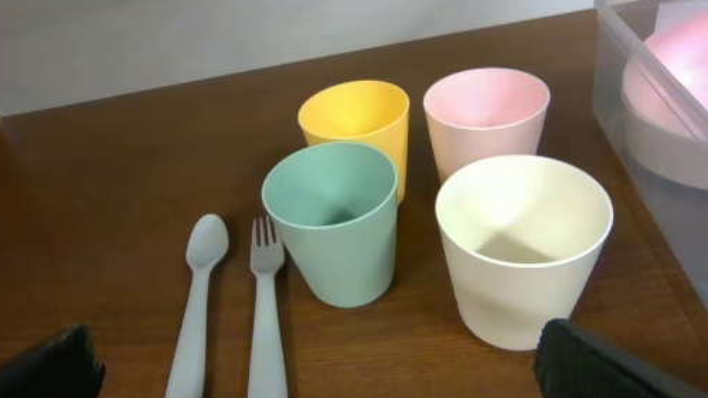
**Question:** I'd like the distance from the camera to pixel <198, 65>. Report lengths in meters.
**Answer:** 0.612

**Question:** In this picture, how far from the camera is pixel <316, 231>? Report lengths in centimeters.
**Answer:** 23.4

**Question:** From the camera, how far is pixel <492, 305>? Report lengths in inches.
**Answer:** 8.9

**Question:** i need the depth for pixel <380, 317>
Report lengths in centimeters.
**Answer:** 28.8

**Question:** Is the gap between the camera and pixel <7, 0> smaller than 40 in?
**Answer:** yes

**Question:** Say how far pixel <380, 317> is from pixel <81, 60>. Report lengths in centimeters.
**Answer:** 56.9

